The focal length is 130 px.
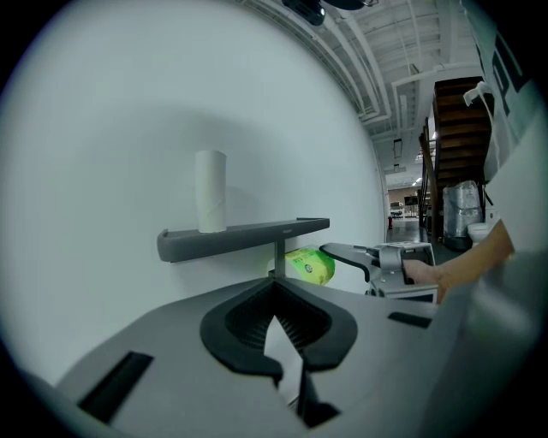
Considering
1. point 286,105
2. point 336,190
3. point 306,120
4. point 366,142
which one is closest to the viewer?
point 286,105

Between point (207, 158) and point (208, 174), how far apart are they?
0.019 metres

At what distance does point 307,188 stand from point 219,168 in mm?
275

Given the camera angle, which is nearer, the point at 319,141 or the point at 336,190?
the point at 319,141

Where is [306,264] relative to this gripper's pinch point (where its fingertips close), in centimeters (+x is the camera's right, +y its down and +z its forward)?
(4.5, 2.0, 7.9)

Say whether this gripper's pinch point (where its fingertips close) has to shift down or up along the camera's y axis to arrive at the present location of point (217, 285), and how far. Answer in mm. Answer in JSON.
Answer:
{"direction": "down", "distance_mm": 65}

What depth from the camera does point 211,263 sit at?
0.638ft

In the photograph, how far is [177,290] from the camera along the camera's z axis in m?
0.158

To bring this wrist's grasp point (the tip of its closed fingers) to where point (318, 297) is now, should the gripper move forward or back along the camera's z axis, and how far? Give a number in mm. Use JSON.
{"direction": "back", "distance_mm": 39}

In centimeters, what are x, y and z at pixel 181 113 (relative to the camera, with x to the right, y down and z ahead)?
(-15.4, -17.5, 15.3)

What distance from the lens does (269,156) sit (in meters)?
0.275

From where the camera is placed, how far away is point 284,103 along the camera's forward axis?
1.017 ft

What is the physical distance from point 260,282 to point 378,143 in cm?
313.7

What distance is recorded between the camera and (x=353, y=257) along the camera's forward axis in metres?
0.175

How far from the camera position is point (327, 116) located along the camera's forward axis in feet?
1.633

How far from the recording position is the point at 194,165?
17.8 cm

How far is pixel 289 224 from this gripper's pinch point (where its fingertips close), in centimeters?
8.1

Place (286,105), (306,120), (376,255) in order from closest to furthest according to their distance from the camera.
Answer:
(376,255) → (286,105) → (306,120)

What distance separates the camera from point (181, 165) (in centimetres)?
16.6

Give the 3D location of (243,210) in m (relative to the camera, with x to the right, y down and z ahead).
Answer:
(-0.054, -0.012, 0.236)

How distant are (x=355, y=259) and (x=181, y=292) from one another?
275mm

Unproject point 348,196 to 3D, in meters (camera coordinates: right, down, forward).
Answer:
(0.371, -0.104, 0.582)

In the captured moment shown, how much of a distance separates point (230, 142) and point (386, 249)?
1.029ft

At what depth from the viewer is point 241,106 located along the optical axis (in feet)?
0.733

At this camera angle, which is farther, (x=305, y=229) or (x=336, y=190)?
(x=336, y=190)

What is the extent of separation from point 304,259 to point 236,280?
0.425ft

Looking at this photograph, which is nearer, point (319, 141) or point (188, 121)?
point (188, 121)
